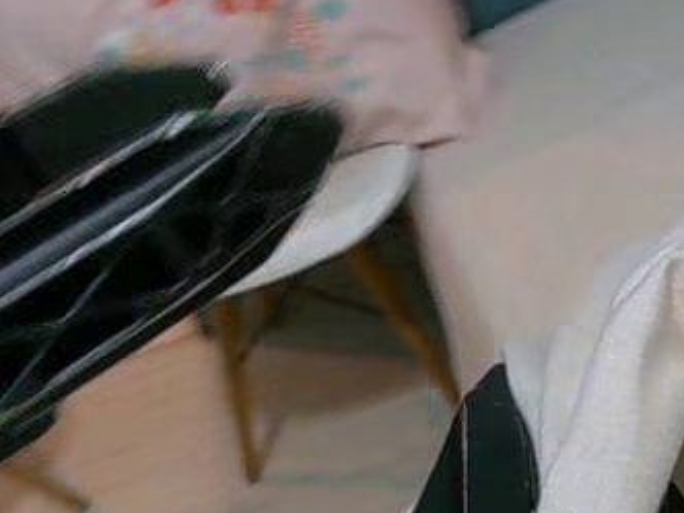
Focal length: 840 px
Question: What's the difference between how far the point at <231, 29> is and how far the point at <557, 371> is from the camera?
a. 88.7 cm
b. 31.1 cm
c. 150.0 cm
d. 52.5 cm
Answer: a

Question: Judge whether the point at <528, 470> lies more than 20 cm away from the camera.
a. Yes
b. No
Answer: b

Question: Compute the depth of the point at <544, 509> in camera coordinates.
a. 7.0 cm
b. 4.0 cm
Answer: a

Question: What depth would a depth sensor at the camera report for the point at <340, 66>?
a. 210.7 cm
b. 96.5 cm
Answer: b

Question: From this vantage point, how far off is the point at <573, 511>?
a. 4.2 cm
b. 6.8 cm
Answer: b

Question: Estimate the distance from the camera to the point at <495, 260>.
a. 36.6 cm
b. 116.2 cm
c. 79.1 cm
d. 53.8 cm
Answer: c

